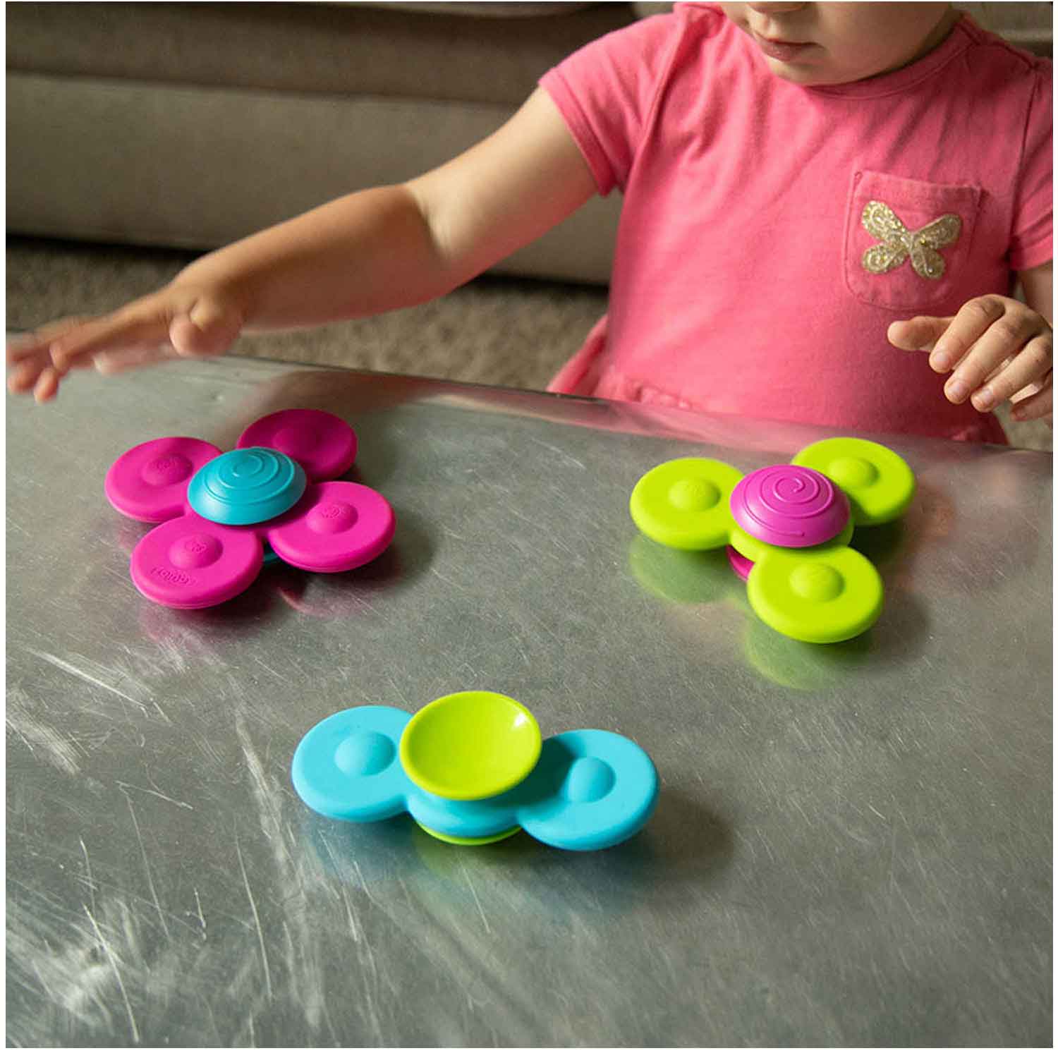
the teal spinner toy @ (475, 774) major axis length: 0.12 meters.
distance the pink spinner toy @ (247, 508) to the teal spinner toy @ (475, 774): 0.16 meters.
